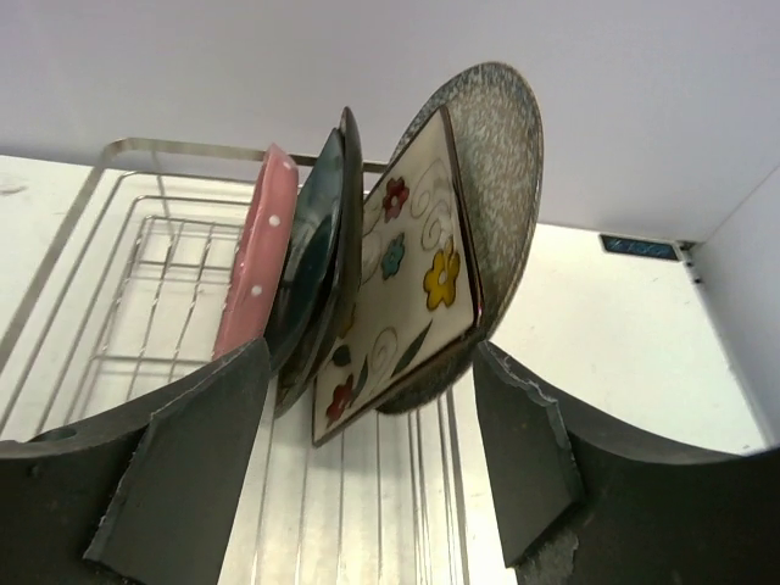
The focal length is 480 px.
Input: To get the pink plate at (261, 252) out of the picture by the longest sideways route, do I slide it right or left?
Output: Right.
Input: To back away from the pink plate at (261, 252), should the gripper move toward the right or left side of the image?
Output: Right.
